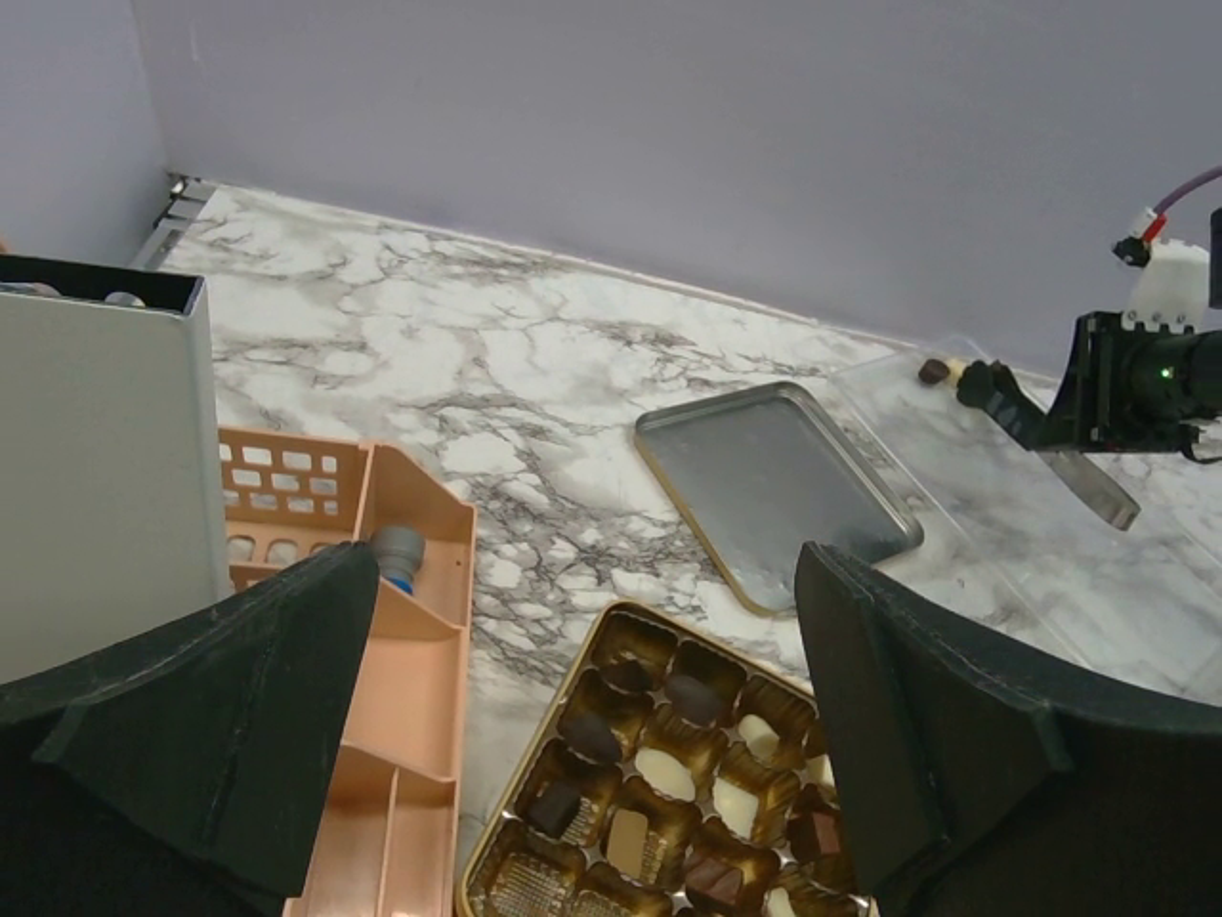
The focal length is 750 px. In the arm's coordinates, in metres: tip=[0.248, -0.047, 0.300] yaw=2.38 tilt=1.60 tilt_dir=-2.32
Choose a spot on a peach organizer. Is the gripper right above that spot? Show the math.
Peach organizer: at (302, 495)
Where the gripper would land: (454, 874)
Offset right in the image: about -0.116 m
Offset up in the image: about 0.192 m
Image right, in the arm's axes = (cos(yaw), sin(yaw)) = (cos(2.38), sin(2.38)) = (-0.724, 0.690)
Image up, in the arm's axes = (-sin(yaw), cos(yaw)) = (-0.690, -0.724)
Move = offset right * image right + offset up * image up = -0.116 * (-0.724, 0.690) + 0.192 * (-0.690, -0.724) = (-0.048, -0.219) m
New position = tip + move = (0.248, -0.047) + (-0.048, -0.219) = (0.200, -0.266) m
Distance to move = sqrt((-0.048)^2 + (-0.219)^2) = 0.224 m
Lined up (within 0.02 m)? 0.224 >= 0.02, so no
